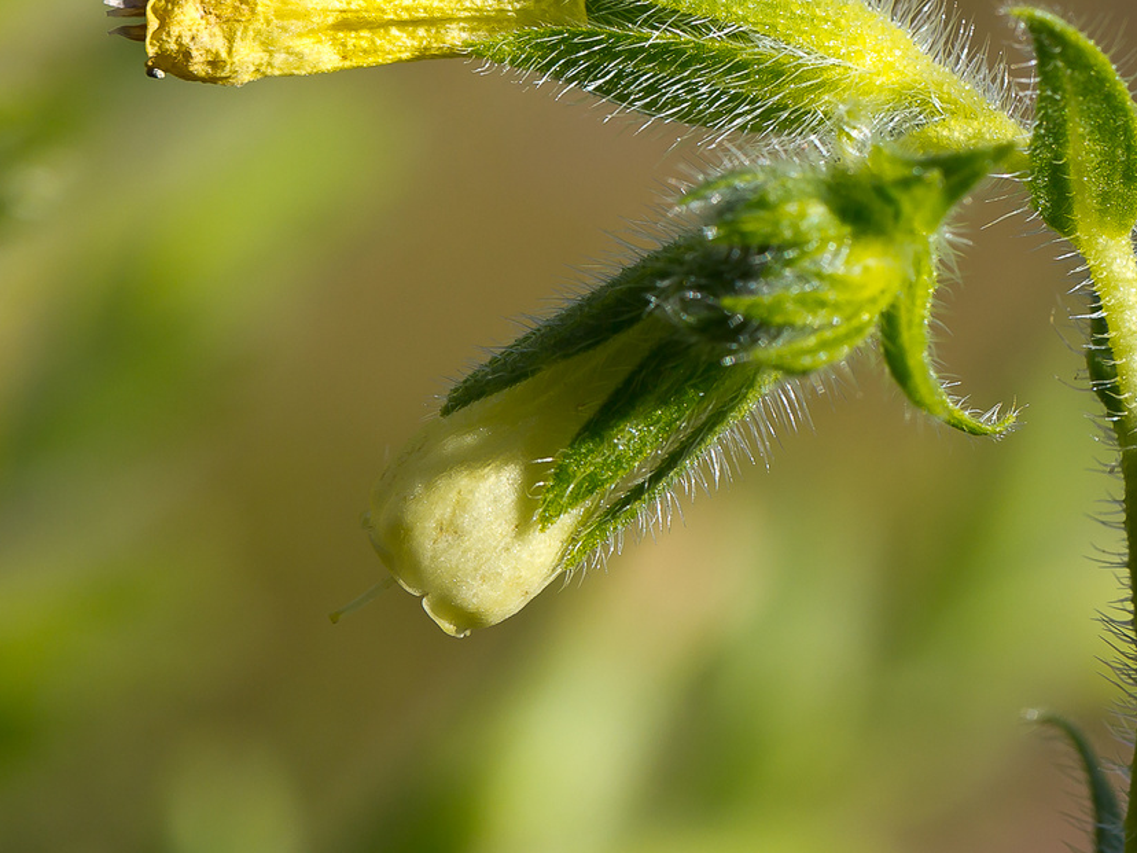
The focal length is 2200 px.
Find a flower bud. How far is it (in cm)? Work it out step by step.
Pixel: (661, 375)
Edge pixels: (390, 565), (989, 161)
Size in the image = √((989 - 390)² + (565 - 161)²) = 723 px
True size ≈ 1.6 cm
Distance = focal length × true size / size in the image = 2200 × 1.6 / 723 = 4.9 cm
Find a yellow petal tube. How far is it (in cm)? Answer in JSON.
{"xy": [346, 11], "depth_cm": 5.0}
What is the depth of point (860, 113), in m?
0.05
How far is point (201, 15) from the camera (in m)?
0.05
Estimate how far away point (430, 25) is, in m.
0.05
